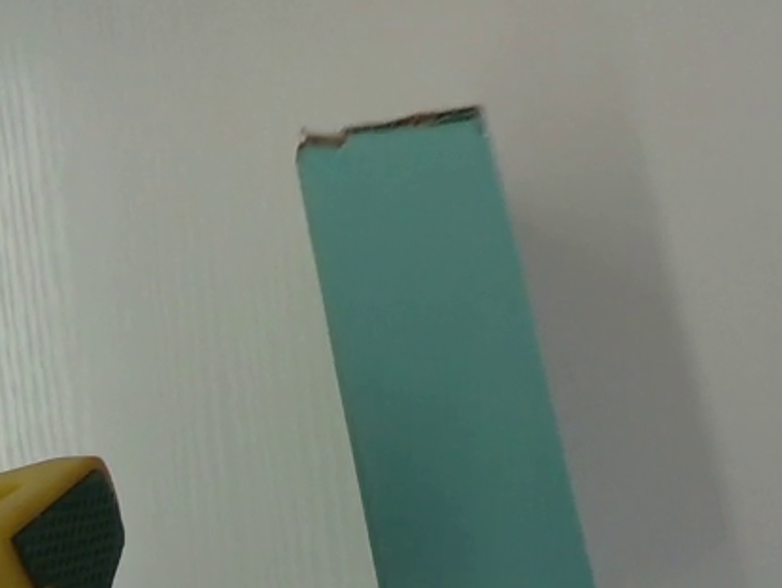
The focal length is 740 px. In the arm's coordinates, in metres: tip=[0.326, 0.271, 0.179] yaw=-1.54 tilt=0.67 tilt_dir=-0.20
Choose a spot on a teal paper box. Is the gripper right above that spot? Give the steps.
Teal paper box: at (437, 379)
Where the gripper would land: (441, 446)
Error right in the image ≈ -0.002 m
Error up in the image ≈ 0.012 m
Image right, in the arm's axes = (cos(yaw), sin(yaw)) = (cos(-1.54), sin(-1.54)) = (0.031, -1.000)
Image up, in the arm's axes = (-sin(yaw), cos(yaw)) = (1.000, 0.031)
Move = error right * image right + error up * image up = -0.002 * (0.031, -1.000) + 0.012 * (1.000, 0.031) = (0.012, 0.002) m
Goal = tip + move = (0.326, 0.271) + (0.012, 0.002) = (0.338, 0.273) m
Length of the move = sqrt(0.012^2 + 0.002^2) = 0.012 m
Lined up (within 0.02 m)? 0.012 < 0.02, so yes
